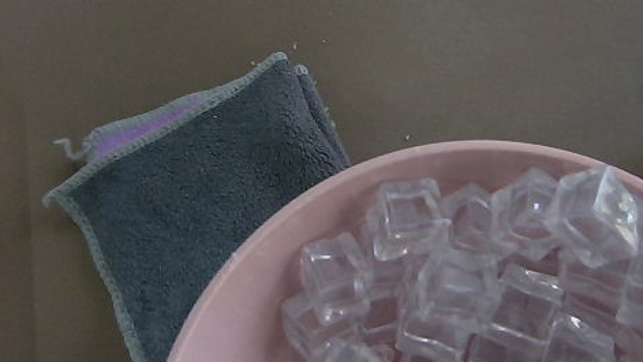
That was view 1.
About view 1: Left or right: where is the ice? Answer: right
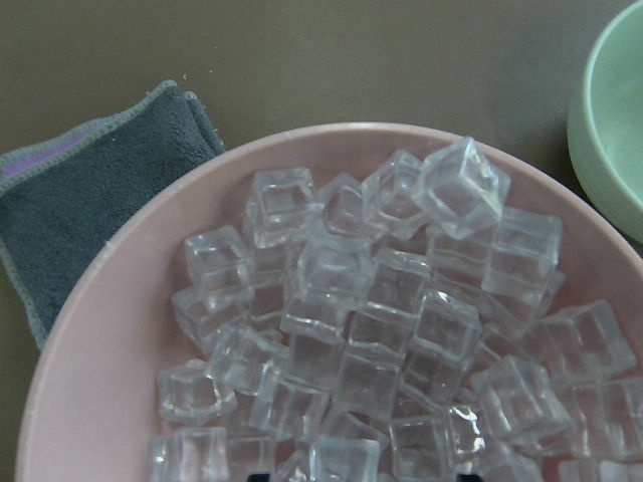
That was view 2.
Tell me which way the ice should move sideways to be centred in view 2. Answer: left
